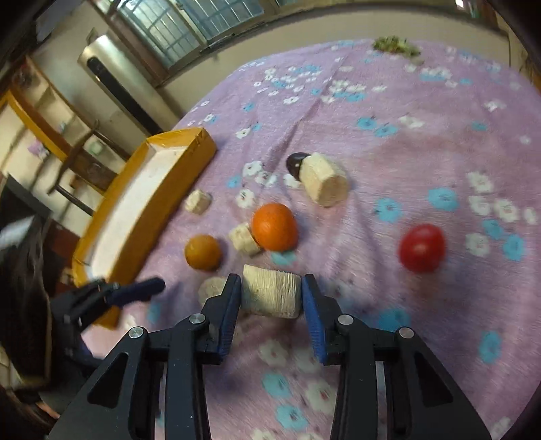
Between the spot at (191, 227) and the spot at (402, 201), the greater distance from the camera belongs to the spot at (191, 227).
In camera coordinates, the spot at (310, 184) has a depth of 15 cm.
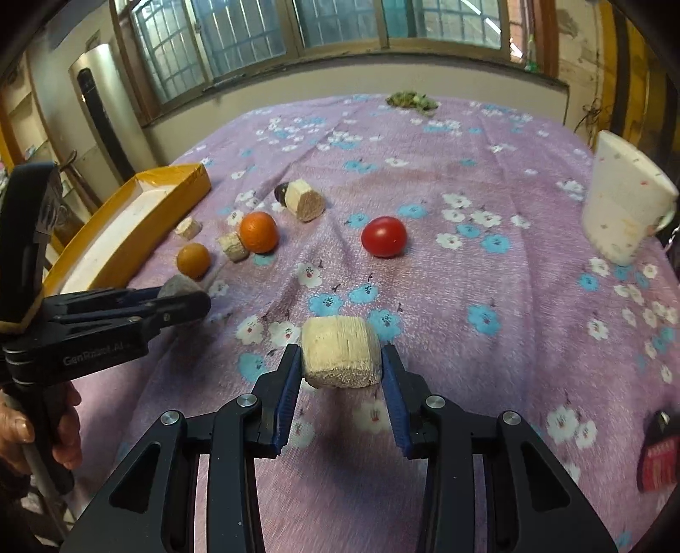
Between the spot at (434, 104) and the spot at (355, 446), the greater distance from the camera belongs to the spot at (434, 104).
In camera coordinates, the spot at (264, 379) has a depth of 9 cm.
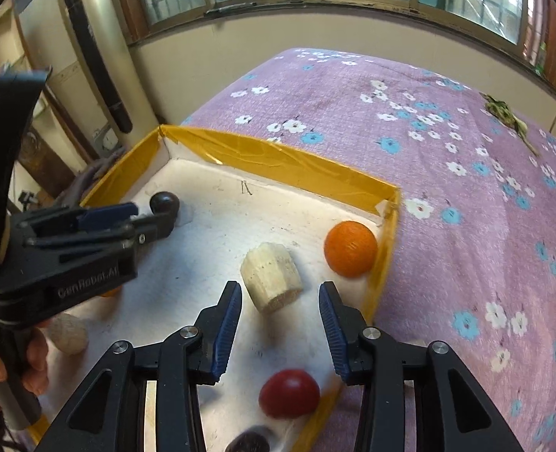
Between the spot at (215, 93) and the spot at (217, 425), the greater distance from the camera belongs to the spot at (215, 93).
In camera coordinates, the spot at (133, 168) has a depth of 19 cm.
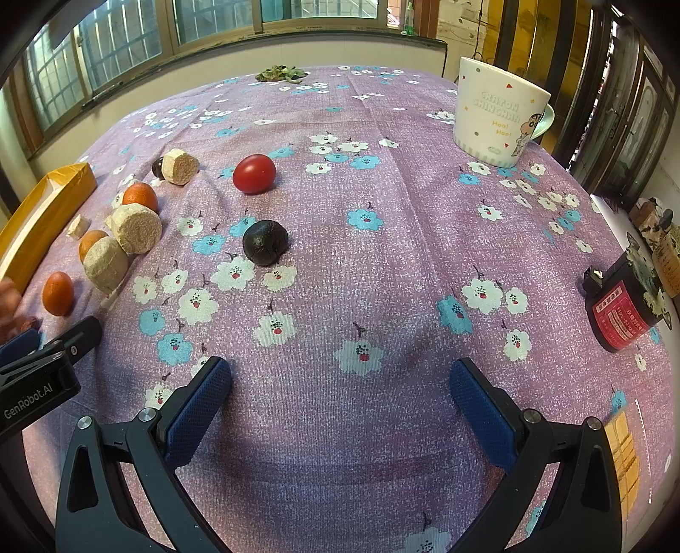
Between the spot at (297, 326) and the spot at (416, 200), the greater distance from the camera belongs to the spot at (416, 200).
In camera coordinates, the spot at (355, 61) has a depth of 89 cm.
